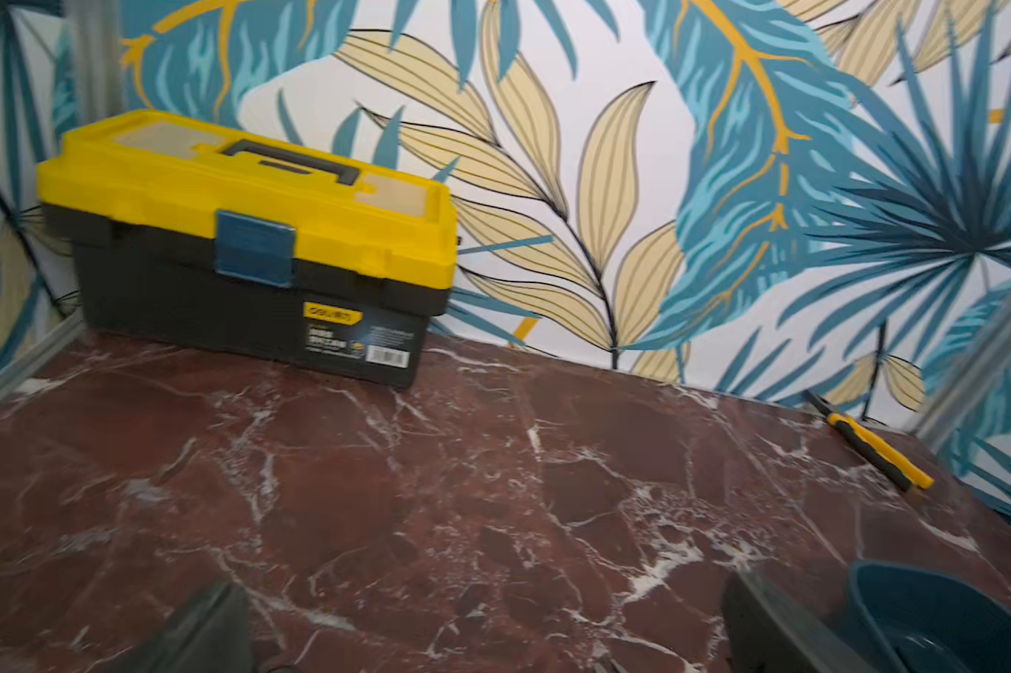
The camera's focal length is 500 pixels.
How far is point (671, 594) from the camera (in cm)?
41.9
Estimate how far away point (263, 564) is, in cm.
35.1
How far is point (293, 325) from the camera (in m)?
0.495
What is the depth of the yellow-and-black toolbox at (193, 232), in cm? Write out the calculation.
True size ≈ 34.6 cm
Edge pixels: (44, 204), (451, 282)
Size in the image = sqrt((451 - 44)^2 + (282 - 204)^2) = 414 px
Depth = focal length * true size / size in the image = 500 * 34.6 / 414 = 41.8 cm
